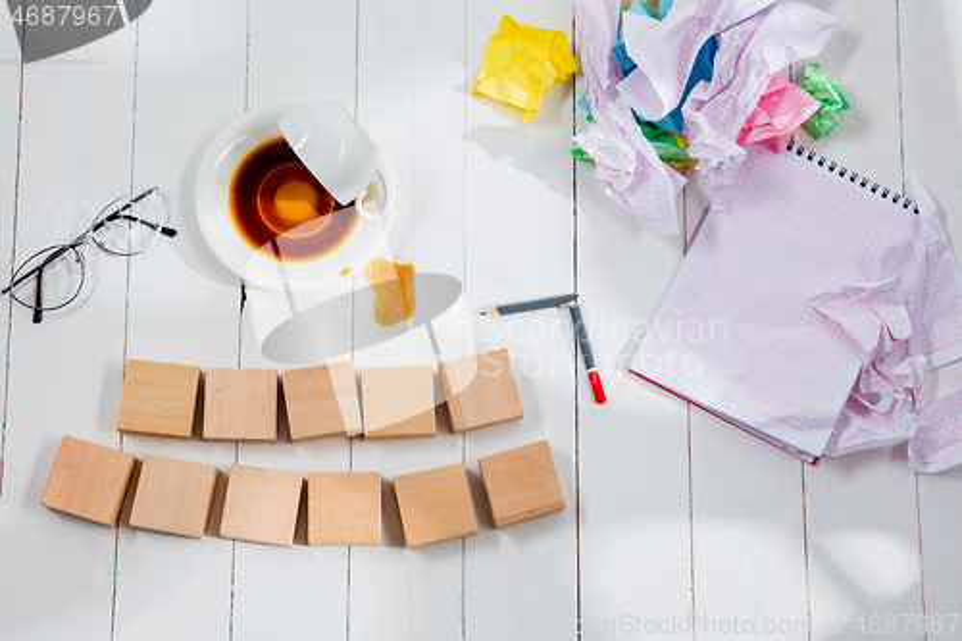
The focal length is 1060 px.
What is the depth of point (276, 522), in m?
0.784
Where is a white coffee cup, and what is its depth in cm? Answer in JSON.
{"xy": [337, 154], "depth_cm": 75.3}
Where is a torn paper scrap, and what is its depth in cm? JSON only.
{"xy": [878, 366], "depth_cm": 82.4}
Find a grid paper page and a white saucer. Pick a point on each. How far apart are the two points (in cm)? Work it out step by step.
Grid paper page: pixel (770, 293), depth ≈ 82.8 cm
White saucer: pixel (233, 239), depth ≈ 79.4 cm
Difference in the image plane ≈ 41.3 cm
Depth difference = 82.8 − 79.4 = 3.4 cm
Total distance = √(difference in the image plane² + depth difference²) = √(41.3² + 3.4²) = 41.4 cm
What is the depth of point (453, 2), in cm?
83.9
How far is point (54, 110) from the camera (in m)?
0.826
